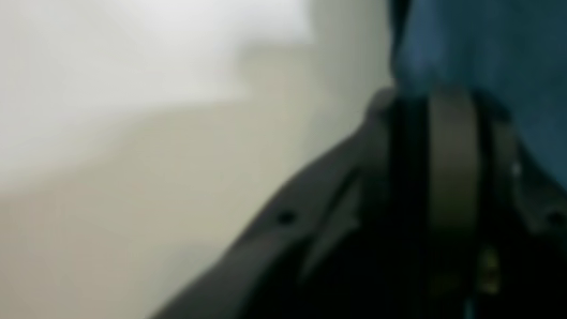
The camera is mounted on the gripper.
> What's the z-distance of point (51, 48) from the camera?
about 5.1 in
> Let me know whether point (62, 158) is farther from the camera than 9 in. (yes/no)
no
> Point (48, 219) and point (62, 158): distance?
about 0.5 in
> Please compute the straight-line distance between point (385, 38) and point (193, 70).
about 1.5 in
> What's the length of the vector from point (84, 4) to point (51, 48)?
about 0.4 in
